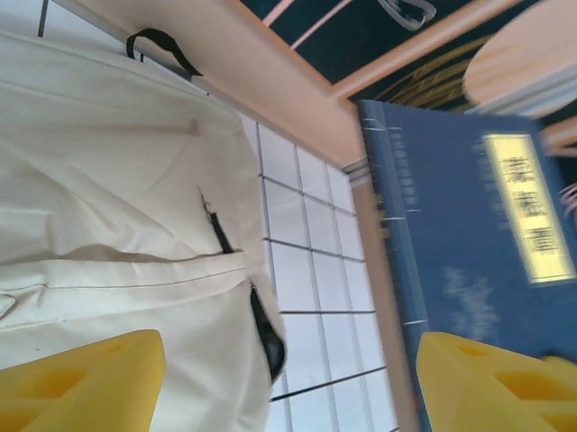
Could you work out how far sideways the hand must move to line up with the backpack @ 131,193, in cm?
13.3 left
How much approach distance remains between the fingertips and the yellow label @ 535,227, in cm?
11.1
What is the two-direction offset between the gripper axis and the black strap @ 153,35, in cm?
16.2 left, then 8.0 up
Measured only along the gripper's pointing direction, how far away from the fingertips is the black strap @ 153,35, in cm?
40.4
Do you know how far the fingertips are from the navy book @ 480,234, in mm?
143
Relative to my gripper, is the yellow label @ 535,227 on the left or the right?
right
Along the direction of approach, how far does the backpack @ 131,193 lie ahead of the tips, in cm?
20.6
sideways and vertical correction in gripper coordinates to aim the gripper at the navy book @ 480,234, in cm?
10.2 right, then 2.0 down
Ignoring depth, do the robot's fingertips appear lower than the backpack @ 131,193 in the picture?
yes
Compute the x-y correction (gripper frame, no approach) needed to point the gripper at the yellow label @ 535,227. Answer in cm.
14.0 right, then 2.2 down
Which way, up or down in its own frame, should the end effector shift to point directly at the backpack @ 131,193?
down
